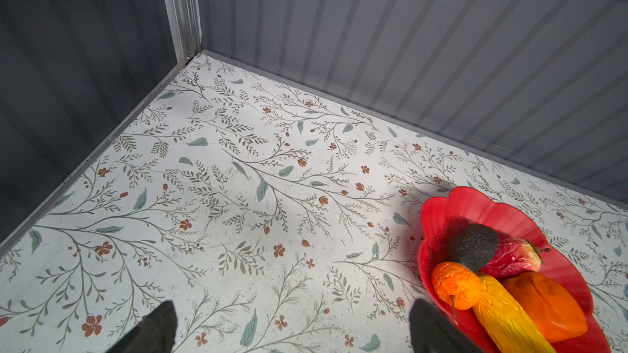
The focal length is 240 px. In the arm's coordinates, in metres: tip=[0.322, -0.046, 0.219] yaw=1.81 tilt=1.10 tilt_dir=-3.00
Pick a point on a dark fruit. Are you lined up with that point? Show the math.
Dark fruit: at (472, 246)
Going straight down, the gripper lands at: (254, 344)
Error right in the image ≈ 0.286 m
Error up in the image ≈ 0.103 m
Image right, in the arm's axes = (cos(yaw), sin(yaw)) = (cos(1.81), sin(1.81)) = (-0.237, 0.972)
Image up, in the arm's axes = (-sin(yaw), cos(yaw)) = (-0.972, -0.237)
Move = error right * image right + error up * image up = 0.286 * (-0.237, 0.972) + 0.103 * (-0.972, -0.237) = (-0.168, 0.254) m
New position = tip + move = (0.322, -0.046) + (-0.168, 0.254) = (0.154, 0.208) m
Distance to move = sqrt((-0.168)^2 + 0.254^2) = 0.305 m
Lined up (within 0.02 m)? 0.305 >= 0.02, so no
